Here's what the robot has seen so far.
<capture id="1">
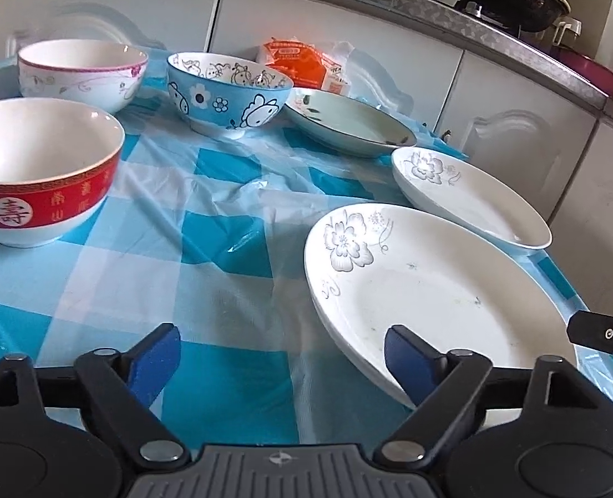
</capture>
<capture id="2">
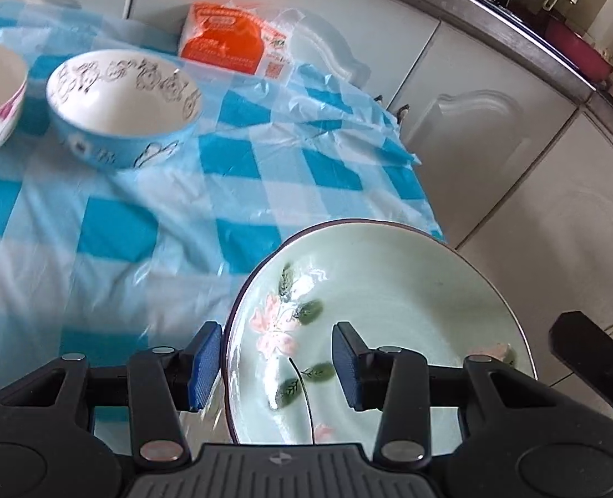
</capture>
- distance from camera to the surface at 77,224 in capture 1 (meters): 0.18
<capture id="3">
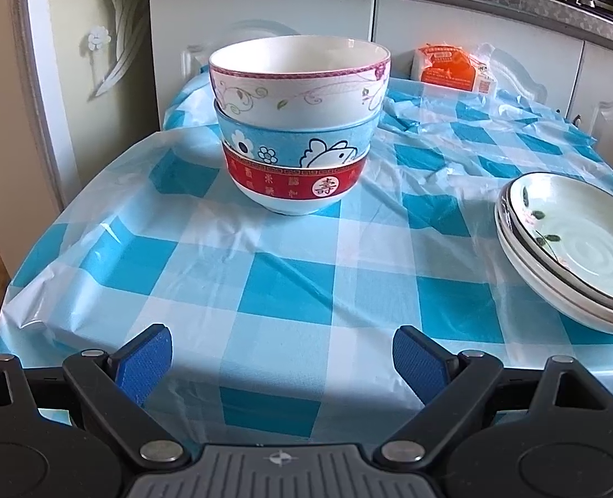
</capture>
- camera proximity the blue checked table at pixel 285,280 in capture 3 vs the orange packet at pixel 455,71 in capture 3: blue checked table
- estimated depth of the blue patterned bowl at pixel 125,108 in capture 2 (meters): 0.31
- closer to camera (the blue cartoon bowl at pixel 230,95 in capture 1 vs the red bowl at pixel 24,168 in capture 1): red bowl
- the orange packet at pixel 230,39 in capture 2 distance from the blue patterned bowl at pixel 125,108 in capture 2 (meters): 0.15
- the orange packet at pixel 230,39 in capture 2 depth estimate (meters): 0.39
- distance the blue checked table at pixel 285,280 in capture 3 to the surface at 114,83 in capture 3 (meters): 0.66
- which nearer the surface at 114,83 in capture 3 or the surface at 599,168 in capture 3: surface at 599,168 in capture 3
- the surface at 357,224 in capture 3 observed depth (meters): 0.30
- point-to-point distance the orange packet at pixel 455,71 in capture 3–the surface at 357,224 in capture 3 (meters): 0.40
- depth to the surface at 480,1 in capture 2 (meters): 0.46
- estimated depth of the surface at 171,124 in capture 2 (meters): 0.31
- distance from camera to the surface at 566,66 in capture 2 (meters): 0.56
